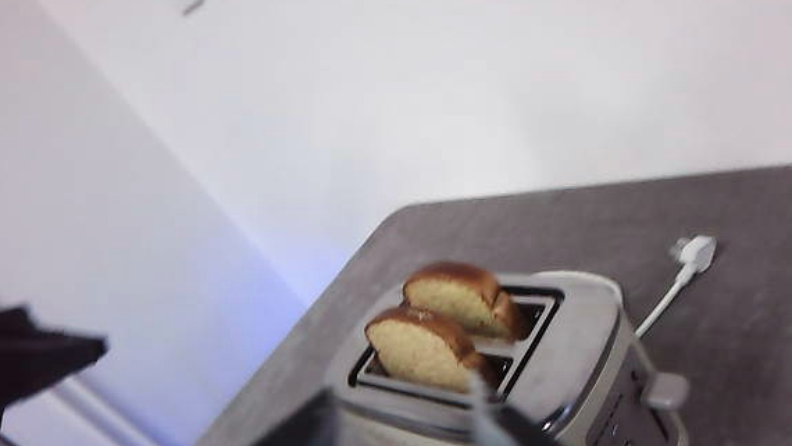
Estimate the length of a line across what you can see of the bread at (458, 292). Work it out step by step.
True span ≈ 9.9 cm
Edge pixels: (414, 273), (525, 321)
Span in pixels = √((525 - 414)² + (321 - 273)²) = 121 px
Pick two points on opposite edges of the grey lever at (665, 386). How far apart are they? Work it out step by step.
True span ≈ 2.5 cm
Edge pixels: (665, 373), (665, 409)
Span in pixels = 409 - 373 = 36 px
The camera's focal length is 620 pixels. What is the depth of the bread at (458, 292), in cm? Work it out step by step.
Depth = focal length × true span / span in pixels = 620 × 9.9 / 121 = 50.7 cm
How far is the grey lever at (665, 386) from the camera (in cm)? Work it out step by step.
Depth = focal length × true span / span in pixels = 620 × 2.5 / 36 = 43.1 cm
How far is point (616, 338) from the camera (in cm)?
42.4
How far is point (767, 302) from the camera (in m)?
0.593
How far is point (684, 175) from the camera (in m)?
0.810
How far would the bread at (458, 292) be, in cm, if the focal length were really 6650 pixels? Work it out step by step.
Depth = focal length × true span / span in pixels = 6650 × 9.9 / 121 = 544.1 cm
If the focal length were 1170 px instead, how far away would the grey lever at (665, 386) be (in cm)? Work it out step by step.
Depth = focal length × true span / span in pixels = 1170 × 2.5 / 36 = 81.2 cm
